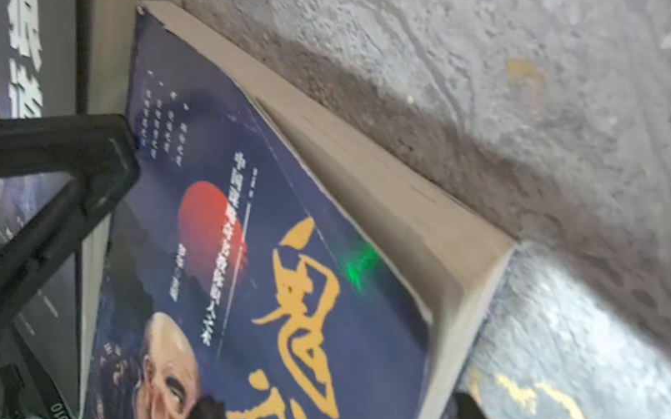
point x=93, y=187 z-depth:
16.7cm.
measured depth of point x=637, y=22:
9.8cm.
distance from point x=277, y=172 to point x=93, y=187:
6.0cm.
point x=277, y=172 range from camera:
14.5cm.
